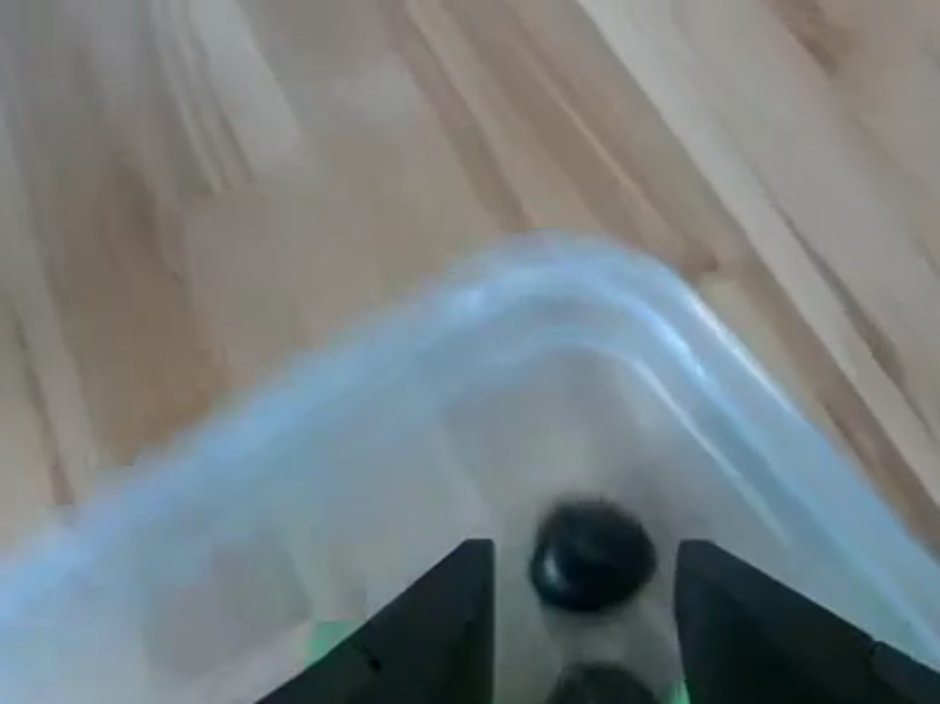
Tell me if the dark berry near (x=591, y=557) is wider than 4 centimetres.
no
